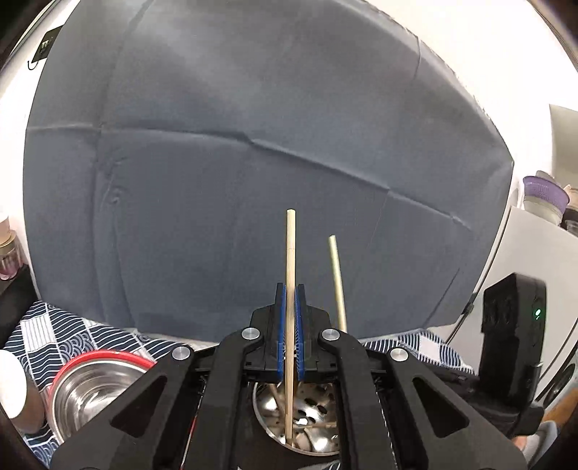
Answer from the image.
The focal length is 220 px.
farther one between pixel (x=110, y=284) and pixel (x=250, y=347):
Pixel (x=110, y=284).
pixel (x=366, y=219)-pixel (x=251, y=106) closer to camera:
Pixel (x=251, y=106).
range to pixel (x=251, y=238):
27.3 cm.
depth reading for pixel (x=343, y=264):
32.8 cm.
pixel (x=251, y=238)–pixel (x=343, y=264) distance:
14.5 cm.
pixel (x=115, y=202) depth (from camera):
20.8 cm.
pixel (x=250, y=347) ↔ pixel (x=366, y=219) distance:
27.6 cm.
